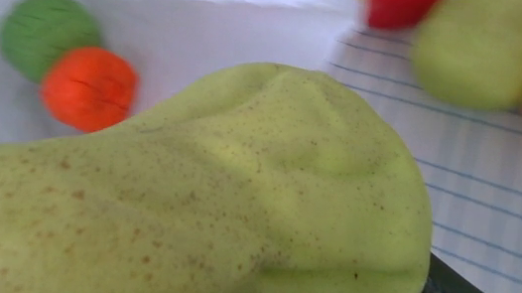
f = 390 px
- If you traced a finger across the picture starting from its right side, would it hit the green round fruit seen at (x=47, y=31) after the yellow-green pear?
- Yes
- If the gripper ignored the item closer to the image's top edge, which of the small orange seen at (x=90, y=89) or the green round fruit seen at (x=47, y=31) would it pick?
- The small orange
- Suppose a hand passes sideways just in front of the lens, blocking the yellow-green pear later than the green round fruit seen at (x=47, y=31). From which side, left or right, did it enter?
- Left
- Scanning the photo bottom row first and moving up, which gets encountered later, the yellow-green pear or the green round fruit seen at (x=47, y=31)?
- The green round fruit
